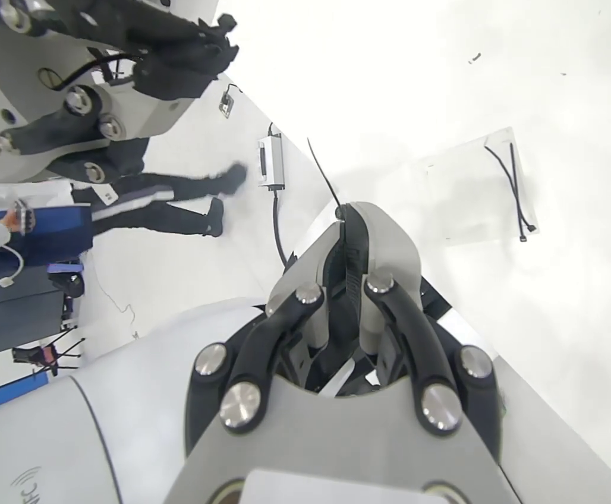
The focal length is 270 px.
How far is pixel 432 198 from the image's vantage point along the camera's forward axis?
0.277 meters

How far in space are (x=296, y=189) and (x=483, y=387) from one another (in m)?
1.318

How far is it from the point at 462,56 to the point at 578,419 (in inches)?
14.32

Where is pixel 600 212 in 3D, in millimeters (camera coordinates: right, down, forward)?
(247, -32, 185)

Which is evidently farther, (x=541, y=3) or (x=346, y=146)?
(x=346, y=146)

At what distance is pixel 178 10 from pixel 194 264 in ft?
5.934

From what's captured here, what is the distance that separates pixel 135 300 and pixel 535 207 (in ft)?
11.903

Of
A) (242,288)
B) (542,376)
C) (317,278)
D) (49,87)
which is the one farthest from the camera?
(242,288)

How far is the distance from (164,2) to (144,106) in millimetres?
2685

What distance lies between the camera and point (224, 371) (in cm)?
7.7

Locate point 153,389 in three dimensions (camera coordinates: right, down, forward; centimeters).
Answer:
(-14.3, 13.0, 30.6)

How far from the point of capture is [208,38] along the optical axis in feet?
0.279

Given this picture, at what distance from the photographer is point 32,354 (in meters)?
4.743

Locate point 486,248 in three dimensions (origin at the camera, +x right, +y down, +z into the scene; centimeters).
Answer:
(18.8, -0.4, 25.0)

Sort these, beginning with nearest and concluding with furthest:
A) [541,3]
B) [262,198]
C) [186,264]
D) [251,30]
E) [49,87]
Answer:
1. [49,87]
2. [541,3]
3. [251,30]
4. [262,198]
5. [186,264]

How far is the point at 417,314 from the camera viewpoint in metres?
0.072

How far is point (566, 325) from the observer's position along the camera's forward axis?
0.219 metres

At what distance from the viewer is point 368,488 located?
53 mm

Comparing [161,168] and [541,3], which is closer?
[541,3]

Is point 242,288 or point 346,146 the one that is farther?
point 242,288

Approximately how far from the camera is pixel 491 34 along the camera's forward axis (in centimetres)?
20.4

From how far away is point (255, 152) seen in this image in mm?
1498

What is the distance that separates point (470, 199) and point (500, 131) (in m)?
0.072
